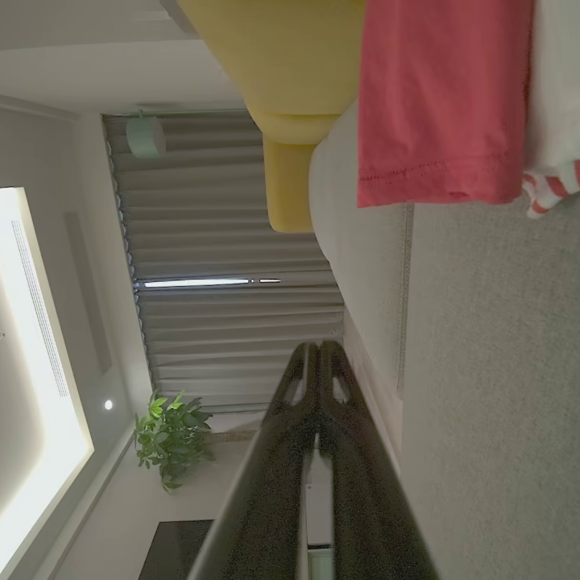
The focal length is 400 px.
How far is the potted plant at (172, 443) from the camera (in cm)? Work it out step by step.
Real size ≈ 70.4 cm
Edge pixels: (170, 403), (176, 487)
Size in the image = √((176 - 170)² + (487 - 403)²) = 84 px
Distance = focal length × real size / size in the image = 400 × 70.4 / 84 = 335.2 cm
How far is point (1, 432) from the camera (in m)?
2.45
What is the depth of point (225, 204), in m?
3.50
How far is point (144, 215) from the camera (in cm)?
350.2
